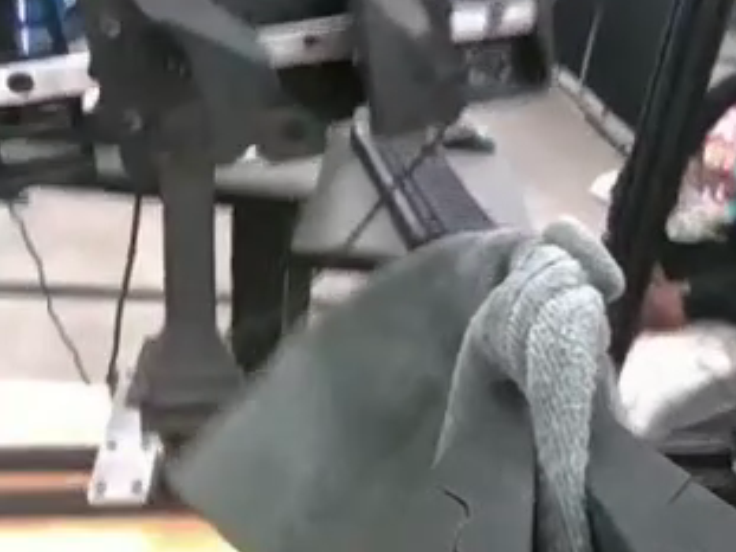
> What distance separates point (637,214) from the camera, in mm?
Point (637,214) appears at a camera distance of 629 mm.
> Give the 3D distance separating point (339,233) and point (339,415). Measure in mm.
The segment joining point (339,233) and point (339,415) has a length of 960 mm.
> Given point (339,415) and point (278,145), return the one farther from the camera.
Of point (339,415) and point (278,145), the more remote from the camera is point (278,145).
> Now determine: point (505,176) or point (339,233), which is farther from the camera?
In this photo, of point (505,176) and point (339,233), the more distant one is point (505,176).
